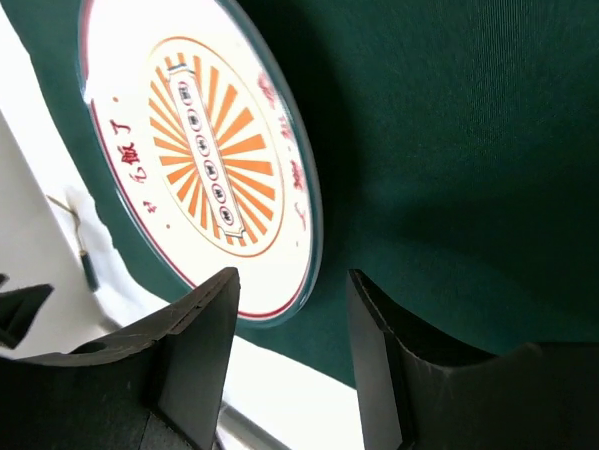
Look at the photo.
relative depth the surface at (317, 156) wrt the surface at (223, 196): -5.8 cm
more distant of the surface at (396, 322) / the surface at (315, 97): The surface at (315, 97)
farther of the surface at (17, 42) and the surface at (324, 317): The surface at (17, 42)
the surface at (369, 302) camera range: 10.5 cm
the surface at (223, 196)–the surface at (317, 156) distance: 7.8 cm
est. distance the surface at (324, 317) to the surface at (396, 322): 12.8 cm
